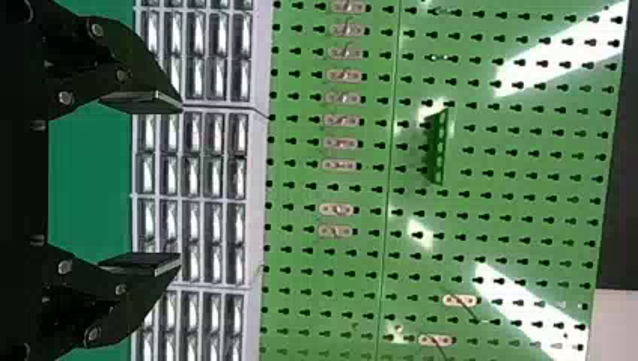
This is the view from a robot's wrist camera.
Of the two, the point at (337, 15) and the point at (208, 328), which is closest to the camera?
the point at (208, 328)
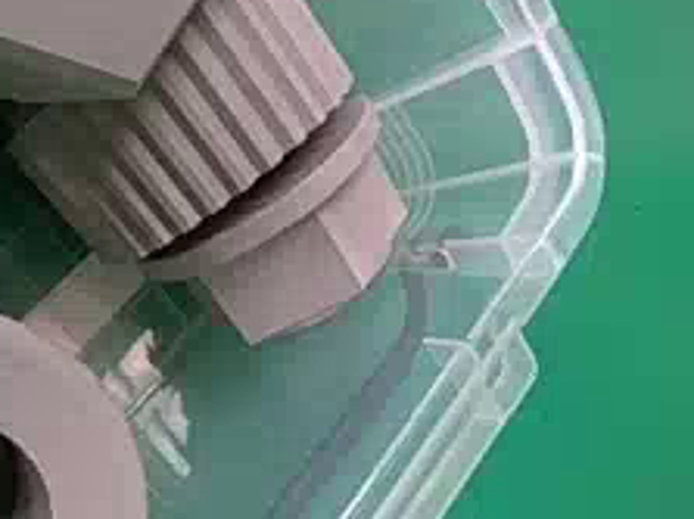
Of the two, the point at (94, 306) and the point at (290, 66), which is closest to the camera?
the point at (290, 66)
